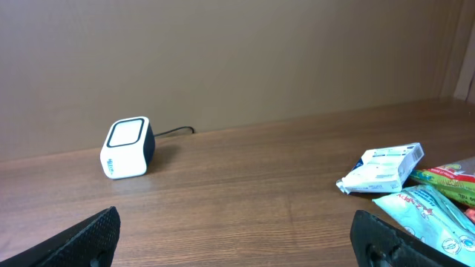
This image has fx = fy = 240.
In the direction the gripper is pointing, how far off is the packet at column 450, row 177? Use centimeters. 17.8
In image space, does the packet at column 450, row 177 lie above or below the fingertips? above
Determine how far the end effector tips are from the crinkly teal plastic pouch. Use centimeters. 27.3
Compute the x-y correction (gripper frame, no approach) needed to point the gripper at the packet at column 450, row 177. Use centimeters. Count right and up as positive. (26.8, -10.4)
